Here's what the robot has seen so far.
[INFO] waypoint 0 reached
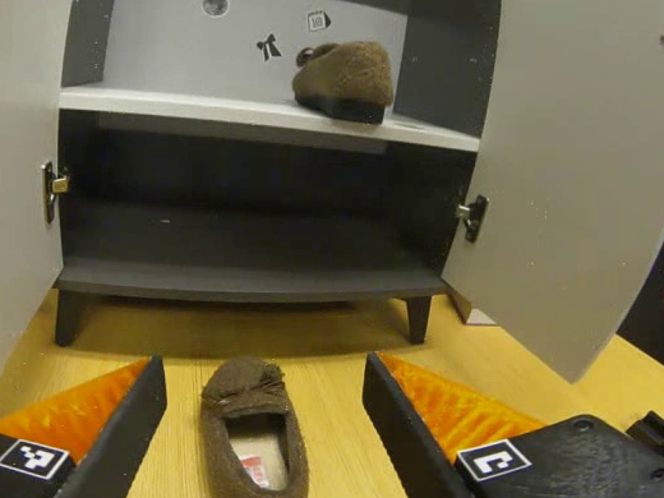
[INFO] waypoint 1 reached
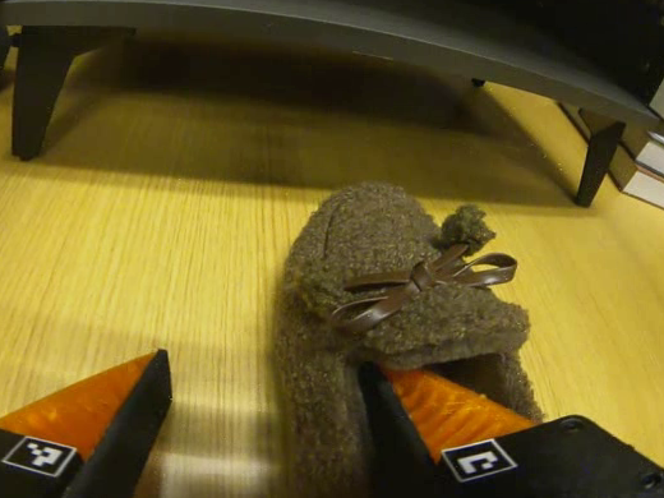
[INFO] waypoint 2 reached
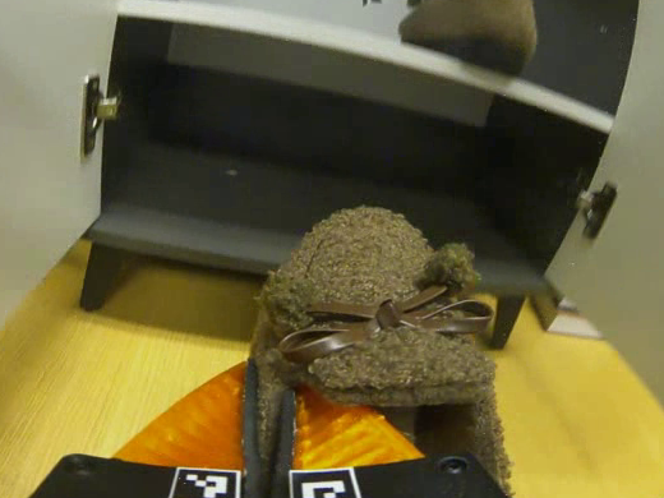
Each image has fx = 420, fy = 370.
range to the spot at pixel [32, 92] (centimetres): 15.1
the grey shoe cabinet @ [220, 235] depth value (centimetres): 33.9
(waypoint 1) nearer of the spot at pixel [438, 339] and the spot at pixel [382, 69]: spot at pixel [438, 339]
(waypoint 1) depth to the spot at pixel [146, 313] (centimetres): 17.3
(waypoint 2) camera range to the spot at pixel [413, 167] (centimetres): 59.1
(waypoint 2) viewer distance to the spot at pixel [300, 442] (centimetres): 9.4
